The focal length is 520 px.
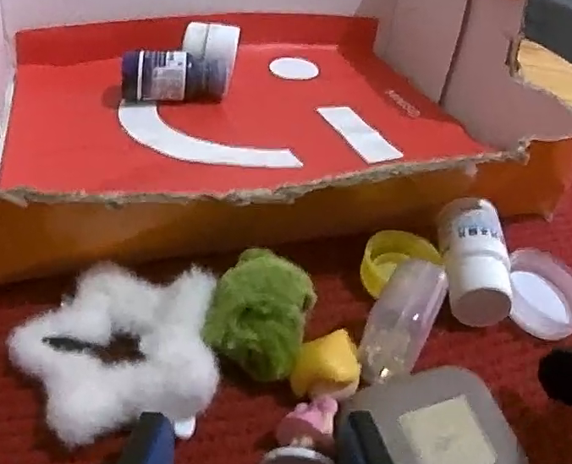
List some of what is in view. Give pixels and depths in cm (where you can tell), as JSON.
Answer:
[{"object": "small doll", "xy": [310, 443], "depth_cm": 12.2}, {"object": "grey square case", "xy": [449, 440], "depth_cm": 12.3}, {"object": "clear little bottle", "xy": [401, 321]}, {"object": "white fluffy star", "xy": [110, 350], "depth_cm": 14.5}]

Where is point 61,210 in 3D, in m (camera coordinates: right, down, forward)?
(-0.064, -0.007, 0.139)

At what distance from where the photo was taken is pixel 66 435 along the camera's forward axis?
0.113m

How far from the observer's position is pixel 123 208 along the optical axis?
0.472ft

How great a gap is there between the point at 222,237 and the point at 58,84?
0.188 metres

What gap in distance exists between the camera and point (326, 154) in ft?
0.829

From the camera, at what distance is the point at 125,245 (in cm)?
15.9

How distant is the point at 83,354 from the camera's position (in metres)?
0.135

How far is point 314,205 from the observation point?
0.169 meters

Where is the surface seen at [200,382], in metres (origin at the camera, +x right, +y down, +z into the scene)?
(-0.022, 0.038, 0.126)

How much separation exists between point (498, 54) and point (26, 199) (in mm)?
264

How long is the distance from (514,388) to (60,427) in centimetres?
14.6

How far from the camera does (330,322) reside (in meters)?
0.175

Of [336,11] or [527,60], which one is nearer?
[336,11]

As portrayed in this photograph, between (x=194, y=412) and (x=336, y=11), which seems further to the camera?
(x=336, y=11)

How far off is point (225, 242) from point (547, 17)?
0.913 m

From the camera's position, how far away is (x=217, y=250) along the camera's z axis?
0.174 metres

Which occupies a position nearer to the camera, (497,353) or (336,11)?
(497,353)
